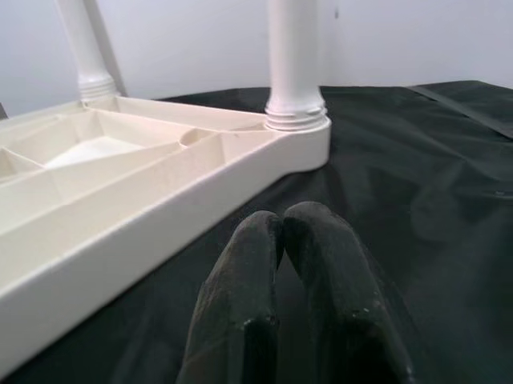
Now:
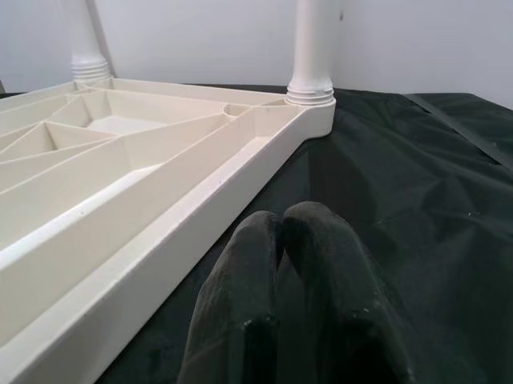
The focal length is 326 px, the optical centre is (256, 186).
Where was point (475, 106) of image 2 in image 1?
[482, 90]
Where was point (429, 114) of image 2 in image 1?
[435, 102]
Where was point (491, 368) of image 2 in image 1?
out of view
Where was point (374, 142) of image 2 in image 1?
[384, 132]
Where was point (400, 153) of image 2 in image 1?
[411, 140]
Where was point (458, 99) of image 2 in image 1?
[463, 86]
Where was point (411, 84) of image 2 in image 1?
[414, 75]
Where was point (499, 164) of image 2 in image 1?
out of view
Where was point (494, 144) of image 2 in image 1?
[507, 124]
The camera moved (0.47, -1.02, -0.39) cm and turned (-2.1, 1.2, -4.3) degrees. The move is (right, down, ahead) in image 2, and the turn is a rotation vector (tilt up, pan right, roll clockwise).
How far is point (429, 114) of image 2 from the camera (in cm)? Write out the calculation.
Same point in image 1: (435, 102)
Lens distortion: small
With the camera's turn undone = (435, 102) rotated by (2.1, -1.2, 4.3) degrees = (434, 104)
Parallax in y = 104 − 114 = -10 px
Pixels from centre = 104 − 186 = -82 px
Depth = (focal length × move down − pixels from centre × move ahead) / parallax = (326 × (-1.02) − (-82) × (-0.39)) / (-10) = (-332.52 − 31.98) / (-10) = -364.5 / (-10) = 36.5 cm
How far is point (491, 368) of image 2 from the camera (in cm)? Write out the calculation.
Same point in image 1: out of view, so can't triangulate
Estimated depth ≈ 11.5 cm
